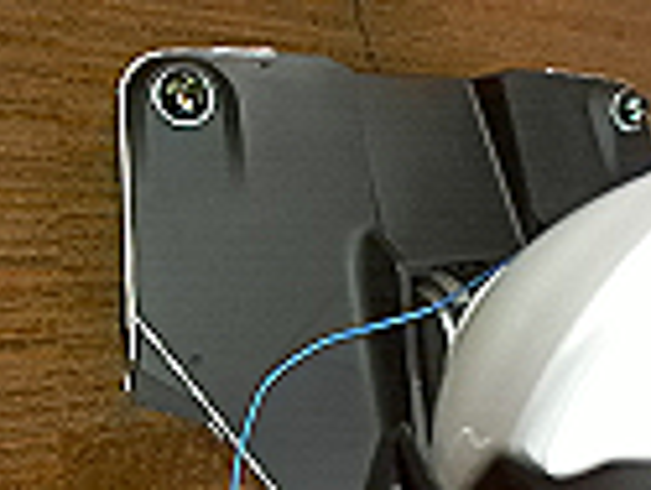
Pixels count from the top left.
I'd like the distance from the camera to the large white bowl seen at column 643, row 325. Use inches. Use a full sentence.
The camera's distance to the large white bowl seen at column 643, row 325 comes out to 4.4 in.
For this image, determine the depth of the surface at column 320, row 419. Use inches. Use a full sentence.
The depth of the surface at column 320, row 419 is 15.8 in.
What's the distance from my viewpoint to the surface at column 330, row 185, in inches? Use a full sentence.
The z-distance from the camera to the surface at column 330, row 185 is 18.1 in.
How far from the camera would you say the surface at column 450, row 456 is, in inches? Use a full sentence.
The distance between the lens and the surface at column 450, row 456 is 6.0 in.
